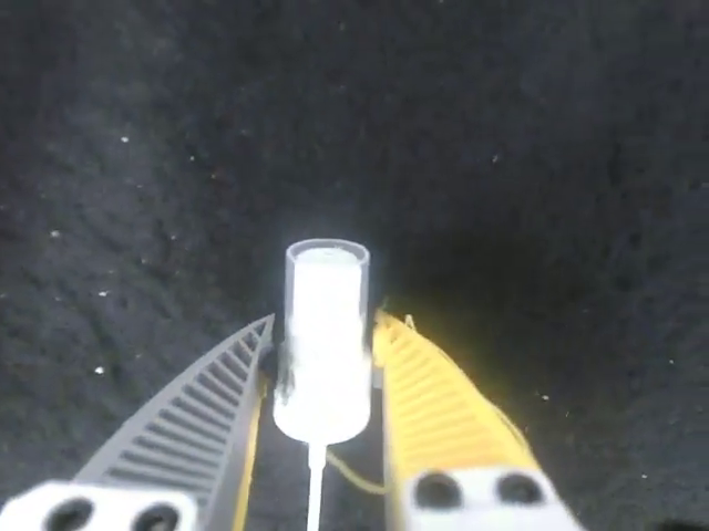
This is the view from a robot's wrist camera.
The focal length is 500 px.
Q1. At what distance from the camera does the spot at pixel (359, 322) appear in millimetres? Answer in JSON.
A1. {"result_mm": 109}

Q2. Can you tell how far the spot at pixel (106, 331) is from the camera in millimetres? Answer in JSON.
A2. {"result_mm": 125}

Q3. Taking depth into account, what's the distance between the spot at pixel (353, 238) and the spot at pixel (314, 188) in millimetres? Answer in JSON.
A3. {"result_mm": 15}

Q4. Is the spot at pixel (40, 126) nearer than 50 mm to the camera or not? Answer in JSON.
A4. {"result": false}

